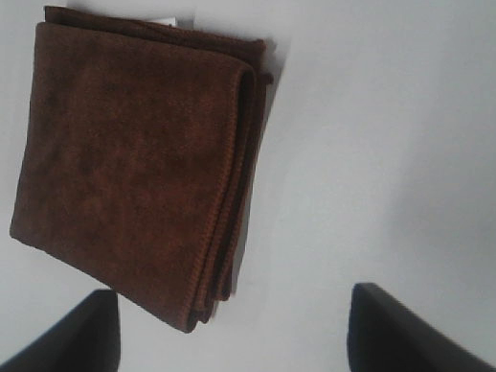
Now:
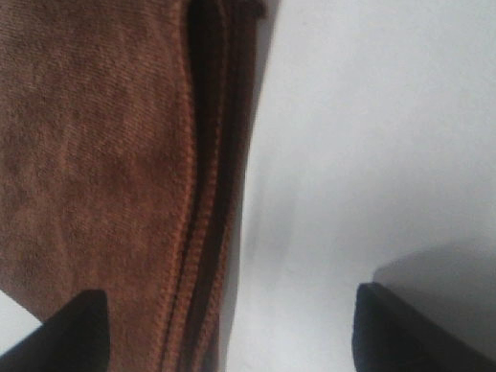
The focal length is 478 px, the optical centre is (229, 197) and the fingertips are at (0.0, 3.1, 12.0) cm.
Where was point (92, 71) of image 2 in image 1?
[163, 107]
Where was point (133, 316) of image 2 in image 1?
[179, 256]
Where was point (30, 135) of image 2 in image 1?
[105, 147]
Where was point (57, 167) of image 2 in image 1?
[128, 166]
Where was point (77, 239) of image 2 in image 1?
[138, 212]
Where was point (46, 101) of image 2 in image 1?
[123, 124]
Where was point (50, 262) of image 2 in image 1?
[110, 231]
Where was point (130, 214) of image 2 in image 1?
[181, 192]
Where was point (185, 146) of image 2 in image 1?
[227, 147]
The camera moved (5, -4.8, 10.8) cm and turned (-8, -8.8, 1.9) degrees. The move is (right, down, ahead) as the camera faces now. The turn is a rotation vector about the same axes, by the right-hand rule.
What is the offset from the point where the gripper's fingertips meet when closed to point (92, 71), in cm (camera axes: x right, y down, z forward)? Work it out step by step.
Same point in image 1: (163, 107)
Lens distortion: small
With the camera's turn undone = (163, 107) rotated by (8, 8.8, -1.9) degrees = (232, 38)
Shift in x = 232 - 92 = 140 px
Pixels from centre = 232 - 229 = 3 px
Depth = (focal length * move right - pixels from centre * move ahead) / shift = (478 * 5 - 3 * 10.8) / 140 = (2390 - 32.4) / 140 = 2357.6 / 140 = 16.8 cm
Right of the camera = (x - centre x) * depth / focal length = (92 - 229) * 16.8 / 478 = -4.8 cm
Down from the camera = (y - centre y) * depth / focal length = (71 - 197) * 16.8 / 478 = -4.4 cm
Offset = (right, down, depth) - fingertips = (-4.8, -4.4, 16.8) - (0.0, 3.1, 12.0) = (-4.8, -7.5, 4.8) cm
Would closing now pinch that exact spot? no
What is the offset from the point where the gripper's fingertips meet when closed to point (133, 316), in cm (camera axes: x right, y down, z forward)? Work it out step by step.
Same point in image 1: (179, 256)
Lens distortion: small
With the camera's turn undone = (179, 256) rotated by (8, 8.8, -1.9) degrees = (254, 189)
Shift in y = 189 - 316 = -127 px
Pixels from centre = 189 - 197 = -8 px
Depth = (focal length * move down - pixels from centre * move ahead) / shift = (478 * (-4.8) - (-8) * 10.8) / (-127) = (-2294.4 - (-86.4)) / (-127) = -2208 / (-127) = 17.4 cm
Right of the camera = (x - centre x) * depth / focal length = (133 - 229) * 17.4 / 478 = -3.5 cm
Down from the camera = (y - centre y) * depth / focal length = (316 - 197) * 17.4 / 478 = 4.3 cm
Offset = (right, down, depth) - fingertips = (-3.5, 4.3, 17.4) - (0.0, 3.1, 12.0) = (-3.5, 1.2, 5.4) cm
Would closing now pinch that exact spot? no
